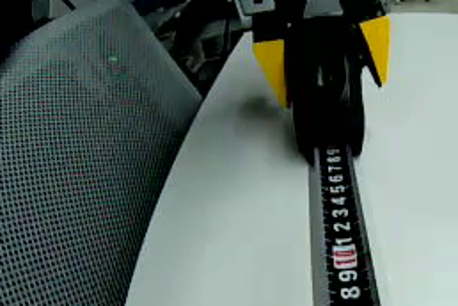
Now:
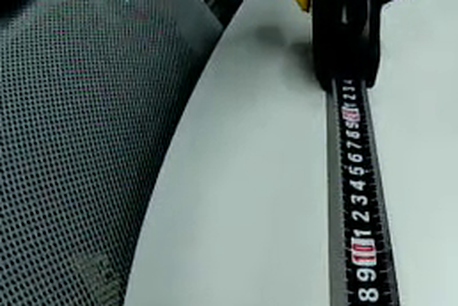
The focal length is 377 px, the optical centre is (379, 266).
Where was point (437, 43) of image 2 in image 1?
[421, 101]
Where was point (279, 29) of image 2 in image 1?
[262, 99]
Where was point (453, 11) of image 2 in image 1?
[435, 65]
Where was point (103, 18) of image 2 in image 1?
[81, 88]
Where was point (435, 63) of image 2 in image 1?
[421, 124]
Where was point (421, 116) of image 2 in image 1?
[409, 185]
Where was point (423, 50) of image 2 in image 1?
[407, 111]
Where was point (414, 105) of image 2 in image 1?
[401, 173]
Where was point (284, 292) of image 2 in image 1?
out of view
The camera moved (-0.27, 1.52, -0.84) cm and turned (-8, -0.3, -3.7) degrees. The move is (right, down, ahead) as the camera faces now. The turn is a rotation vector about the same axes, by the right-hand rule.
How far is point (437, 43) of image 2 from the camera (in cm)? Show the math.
In image 1: (421, 101)
Lens distortion: too large to triangulate
Estimated depth ≈ 25.3 cm
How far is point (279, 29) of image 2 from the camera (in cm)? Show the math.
In image 1: (262, 99)
Lens distortion: too large to triangulate
Estimated depth ≈ 26.6 cm
